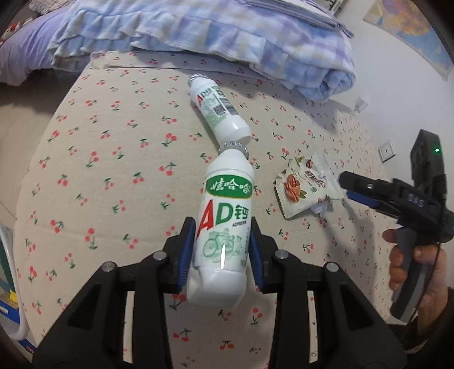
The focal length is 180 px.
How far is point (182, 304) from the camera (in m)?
0.114
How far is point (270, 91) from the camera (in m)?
0.290
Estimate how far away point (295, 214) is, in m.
0.176
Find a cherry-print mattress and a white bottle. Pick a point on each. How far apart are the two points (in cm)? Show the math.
Cherry-print mattress: pixel (123, 155), depth ~ 15.4 cm
White bottle: pixel (216, 278), depth ~ 7.6 cm
Difference in the image plane ~ 11.8 cm
Depth difference = 15.4 - 7.6 = 7.8 cm
Distance = sqrt(difference in the image plane**2 + depth difference**2) = sqrt(11.8**2 + 7.8**2) = 14.1 cm
